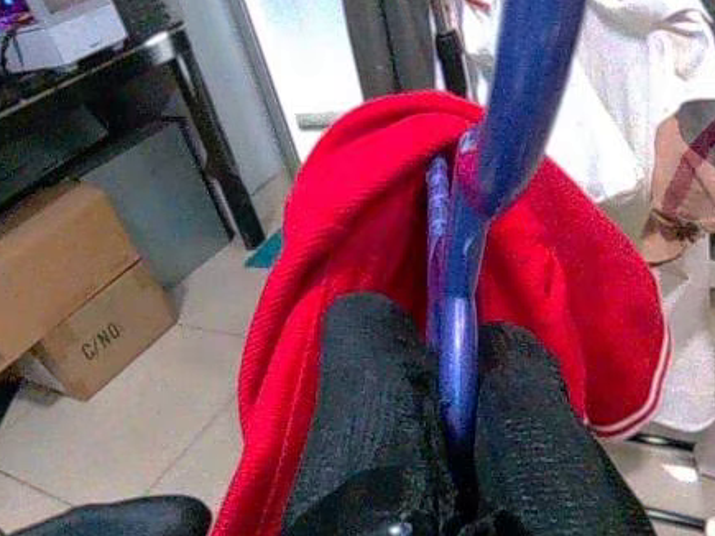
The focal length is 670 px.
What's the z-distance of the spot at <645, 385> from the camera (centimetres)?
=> 14.6 centimetres, roughly.
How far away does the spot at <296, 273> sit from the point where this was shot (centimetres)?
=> Estimated at 12.4 centimetres.
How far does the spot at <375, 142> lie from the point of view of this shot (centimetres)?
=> About 13.2 centimetres from the camera.
